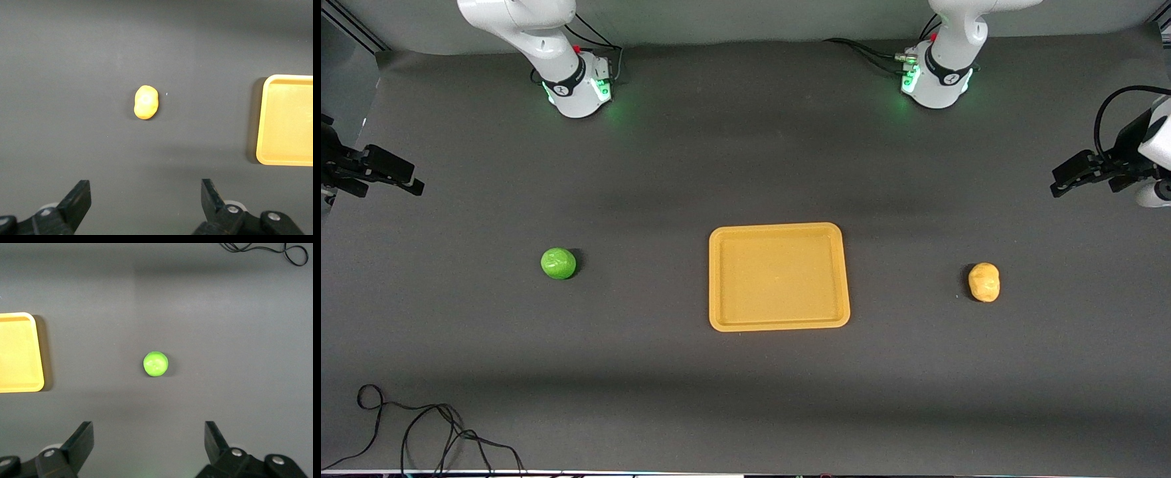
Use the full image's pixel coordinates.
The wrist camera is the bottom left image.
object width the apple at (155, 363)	7.8 centimeters.
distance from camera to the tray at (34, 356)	65.1 centimeters.
